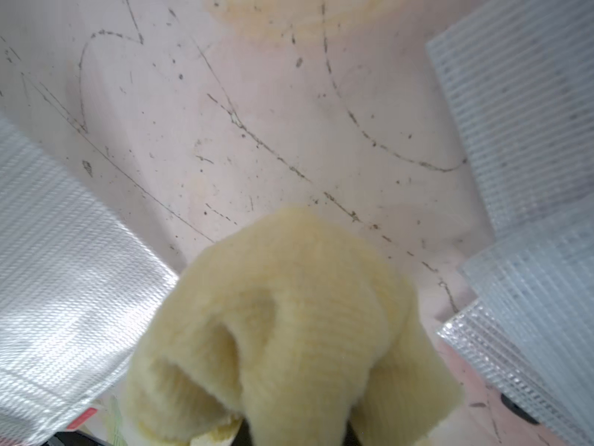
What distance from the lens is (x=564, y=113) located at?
0.083 meters

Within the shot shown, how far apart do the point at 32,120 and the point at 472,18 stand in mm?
252

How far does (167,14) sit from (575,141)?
0.168 m

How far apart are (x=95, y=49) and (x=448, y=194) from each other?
189mm

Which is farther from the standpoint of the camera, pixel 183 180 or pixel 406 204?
pixel 183 180

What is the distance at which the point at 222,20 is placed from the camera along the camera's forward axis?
0.106m

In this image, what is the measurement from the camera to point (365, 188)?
112mm

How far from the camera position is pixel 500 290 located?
0.354 feet

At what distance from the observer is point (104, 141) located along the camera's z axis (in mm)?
150

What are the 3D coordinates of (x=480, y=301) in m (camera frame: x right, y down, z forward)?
(0.081, 0.032, 0.113)

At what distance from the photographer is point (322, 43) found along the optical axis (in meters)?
0.098

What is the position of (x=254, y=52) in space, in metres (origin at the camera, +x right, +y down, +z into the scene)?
(-0.018, -0.069, 0.107)

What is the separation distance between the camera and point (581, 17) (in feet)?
0.248

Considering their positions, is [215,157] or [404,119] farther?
[215,157]

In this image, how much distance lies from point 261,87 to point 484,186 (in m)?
0.099

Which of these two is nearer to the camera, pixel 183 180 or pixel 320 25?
pixel 320 25

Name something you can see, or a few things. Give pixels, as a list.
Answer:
- bunched yellow cloth (290, 329)
- bag (14, 270)

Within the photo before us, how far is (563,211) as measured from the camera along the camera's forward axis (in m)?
0.092
